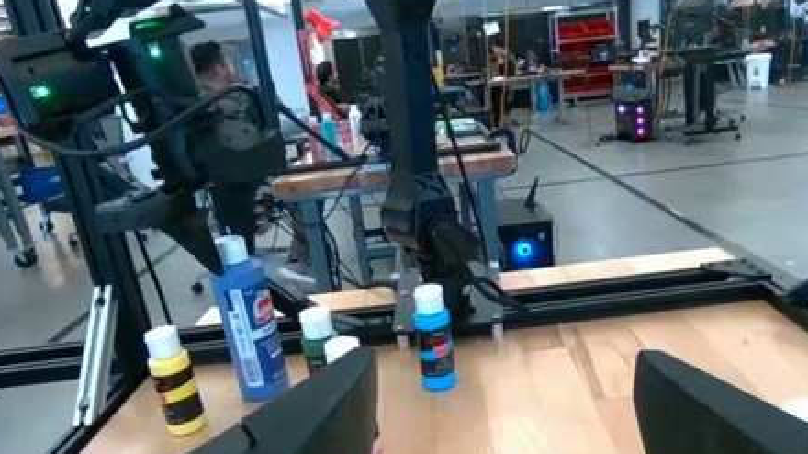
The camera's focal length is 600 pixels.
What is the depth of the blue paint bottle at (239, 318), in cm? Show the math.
Real size ≈ 4.5 cm
Endpoints: (223, 323), (271, 311)
Size in pixels = sqrt((271 - 223)^2 + (323 - 311)^2) = 49 px
Depth = focal length * real size / size in pixels = 600 * 4.5 / 49 = 55.1 cm
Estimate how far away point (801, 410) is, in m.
0.32
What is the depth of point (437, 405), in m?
0.55
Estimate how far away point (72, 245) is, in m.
4.78
